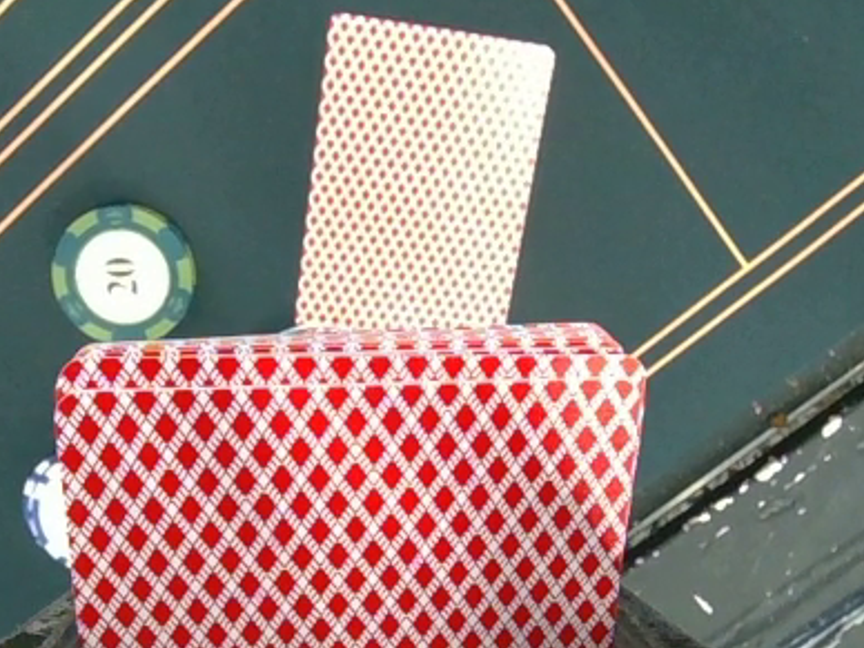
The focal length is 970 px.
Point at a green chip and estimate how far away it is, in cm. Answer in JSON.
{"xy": [125, 259], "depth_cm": 27.5}
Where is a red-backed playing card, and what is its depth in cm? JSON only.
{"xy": [348, 493], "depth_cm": 10.4}
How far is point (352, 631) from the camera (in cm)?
11.0
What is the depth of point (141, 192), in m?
0.276
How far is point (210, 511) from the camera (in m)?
0.104
